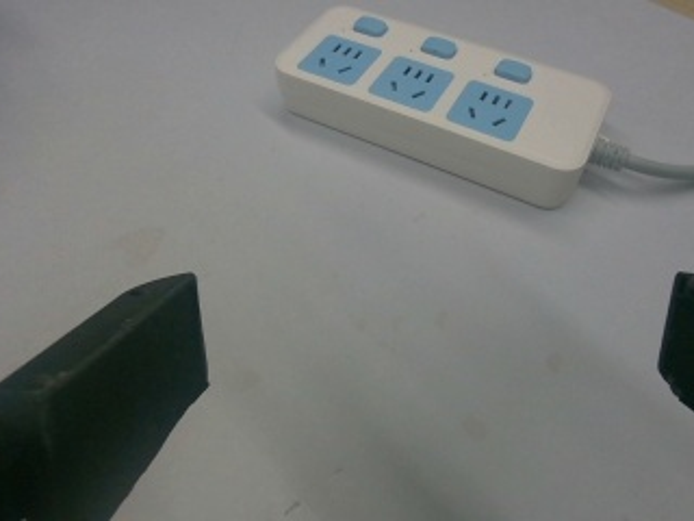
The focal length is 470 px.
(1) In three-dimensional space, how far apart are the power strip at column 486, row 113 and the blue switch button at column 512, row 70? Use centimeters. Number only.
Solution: 3.4
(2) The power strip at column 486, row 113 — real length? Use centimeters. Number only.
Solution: 16.2
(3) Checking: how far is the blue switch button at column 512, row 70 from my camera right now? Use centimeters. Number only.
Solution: 23.9
